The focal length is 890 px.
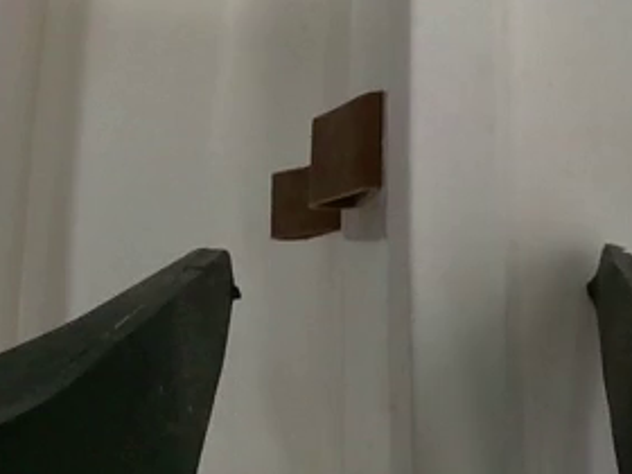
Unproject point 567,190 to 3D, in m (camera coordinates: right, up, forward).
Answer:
(0.042, 0.008, 0.145)

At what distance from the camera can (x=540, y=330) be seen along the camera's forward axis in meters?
0.14

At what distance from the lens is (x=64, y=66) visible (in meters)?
0.38

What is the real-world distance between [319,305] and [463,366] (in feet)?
0.81

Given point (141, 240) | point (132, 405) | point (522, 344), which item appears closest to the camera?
point (132, 405)

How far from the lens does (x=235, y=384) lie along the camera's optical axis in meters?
0.38

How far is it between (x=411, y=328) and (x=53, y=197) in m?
0.27

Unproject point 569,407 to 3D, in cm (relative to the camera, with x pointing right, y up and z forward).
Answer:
(4.1, -2.8, 14.1)

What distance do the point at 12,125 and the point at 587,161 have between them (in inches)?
11.09

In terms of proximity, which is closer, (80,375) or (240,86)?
(80,375)

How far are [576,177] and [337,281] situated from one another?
24.0 cm

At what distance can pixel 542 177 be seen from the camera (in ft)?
0.47

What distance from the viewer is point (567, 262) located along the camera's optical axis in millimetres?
143

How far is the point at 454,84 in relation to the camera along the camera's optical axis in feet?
0.46

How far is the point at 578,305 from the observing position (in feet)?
0.47

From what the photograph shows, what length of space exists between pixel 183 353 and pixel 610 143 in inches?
3.06

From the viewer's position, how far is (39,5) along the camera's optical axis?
0.38 metres

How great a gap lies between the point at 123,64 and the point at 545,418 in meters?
0.29

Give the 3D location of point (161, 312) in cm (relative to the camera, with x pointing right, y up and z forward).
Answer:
(-1.9, -0.9, 11.9)

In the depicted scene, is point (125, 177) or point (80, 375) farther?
point (125, 177)

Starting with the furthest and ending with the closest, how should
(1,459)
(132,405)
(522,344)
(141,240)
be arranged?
(141,240)
(522,344)
(132,405)
(1,459)

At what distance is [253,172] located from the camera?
1.264ft
